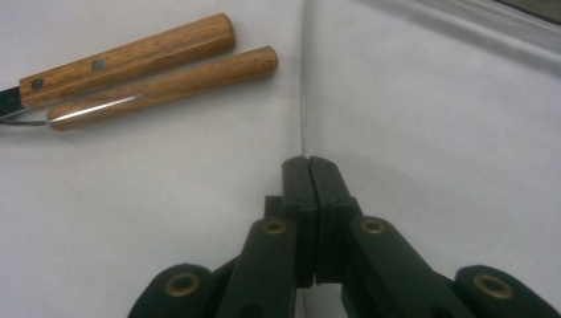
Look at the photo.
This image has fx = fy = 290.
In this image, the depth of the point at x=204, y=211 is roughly 12.1cm.
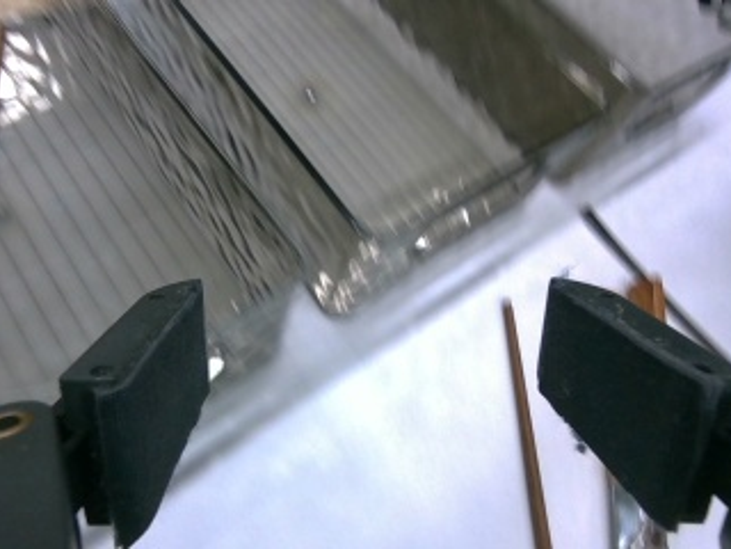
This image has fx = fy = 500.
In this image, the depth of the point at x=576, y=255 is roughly 29.5cm.
